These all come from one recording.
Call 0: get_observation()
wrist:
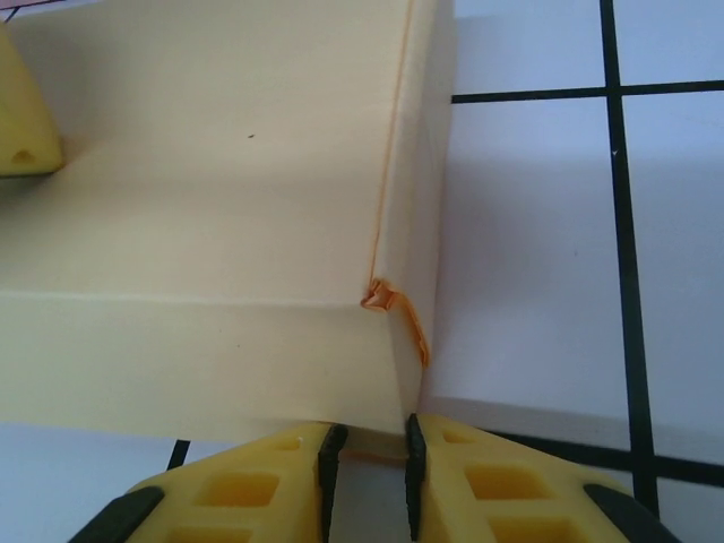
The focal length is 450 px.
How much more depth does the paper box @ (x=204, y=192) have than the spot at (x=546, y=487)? 0.9 inches
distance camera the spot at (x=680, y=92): 4.8 inches
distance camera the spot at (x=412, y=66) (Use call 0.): 3.7 inches
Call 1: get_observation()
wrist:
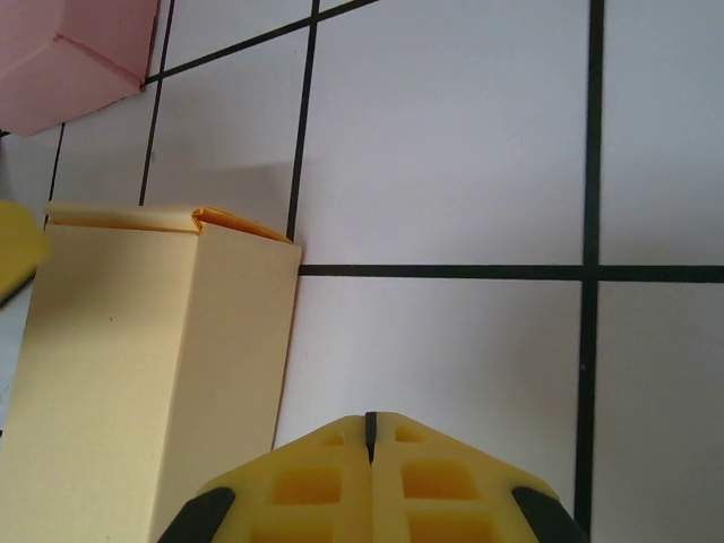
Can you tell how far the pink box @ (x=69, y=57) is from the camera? 8.2 inches
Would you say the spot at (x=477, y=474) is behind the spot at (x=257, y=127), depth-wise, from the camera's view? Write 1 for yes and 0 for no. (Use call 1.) 0
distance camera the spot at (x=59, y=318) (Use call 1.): 6.3 inches
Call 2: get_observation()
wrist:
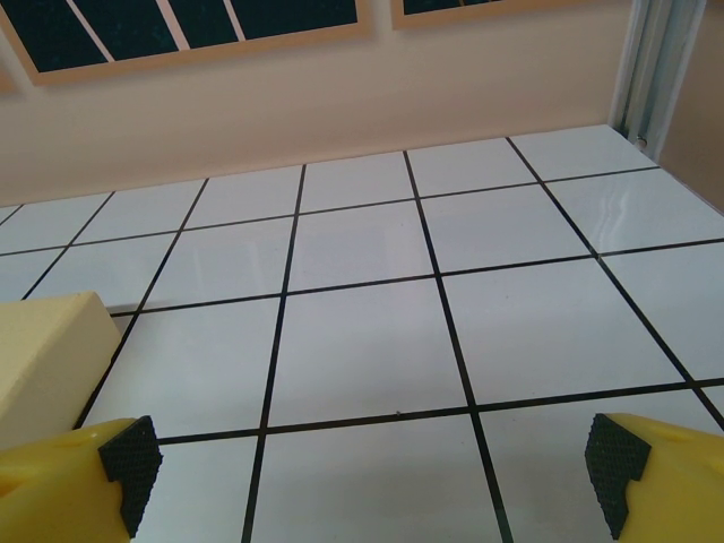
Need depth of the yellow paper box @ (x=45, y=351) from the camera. 8.6 inches
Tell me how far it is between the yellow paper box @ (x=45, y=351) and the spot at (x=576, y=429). 10.0 inches
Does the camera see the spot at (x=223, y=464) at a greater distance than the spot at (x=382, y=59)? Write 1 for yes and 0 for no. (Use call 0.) 0
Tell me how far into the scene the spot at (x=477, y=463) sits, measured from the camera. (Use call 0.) 2.7 inches
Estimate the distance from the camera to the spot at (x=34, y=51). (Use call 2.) 16.2 inches
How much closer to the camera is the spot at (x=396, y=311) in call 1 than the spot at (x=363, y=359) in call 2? 4.0 inches
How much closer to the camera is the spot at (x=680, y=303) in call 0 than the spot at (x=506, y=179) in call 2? 10.8 inches
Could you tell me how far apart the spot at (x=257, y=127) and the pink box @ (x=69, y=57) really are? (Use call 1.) 4.2 inches
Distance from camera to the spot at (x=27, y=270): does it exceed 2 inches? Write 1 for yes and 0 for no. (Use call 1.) 1
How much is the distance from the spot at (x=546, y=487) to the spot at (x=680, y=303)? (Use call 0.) 2.3 inches
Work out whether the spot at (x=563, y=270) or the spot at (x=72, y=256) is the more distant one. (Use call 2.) The spot at (x=72, y=256)
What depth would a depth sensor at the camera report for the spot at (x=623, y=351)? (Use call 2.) 8.7 inches
